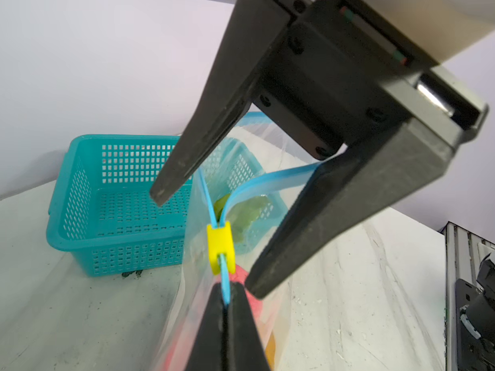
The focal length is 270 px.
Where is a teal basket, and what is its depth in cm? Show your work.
Position in the image: (109, 208)
Edges: (117, 272), (121, 135)
Span in pixels = √((121 - 117)² + (272 - 135)²) = 137 px
Actual span ≈ 24.5 cm
Depth = focal length · actual span / span in pixels = 270 · 24.5 / 137 = 48.3 cm
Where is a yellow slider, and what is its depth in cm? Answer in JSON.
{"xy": [220, 245], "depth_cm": 9.4}
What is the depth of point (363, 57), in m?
0.10
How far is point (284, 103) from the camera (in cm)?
14.1
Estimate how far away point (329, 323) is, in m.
0.42
